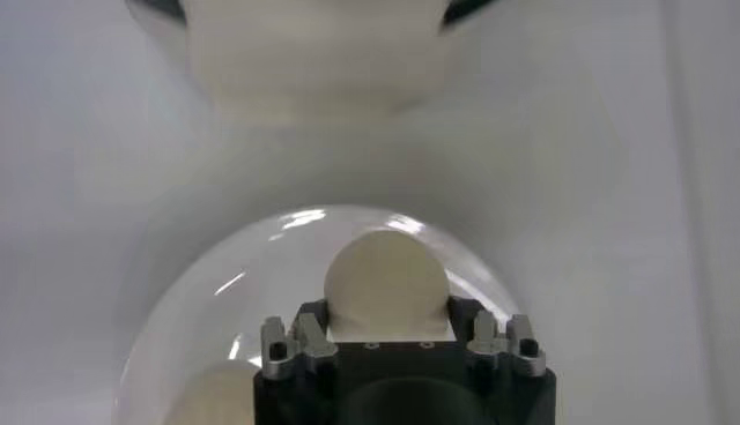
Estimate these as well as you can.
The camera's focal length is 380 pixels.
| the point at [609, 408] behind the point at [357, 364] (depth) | 189 mm |
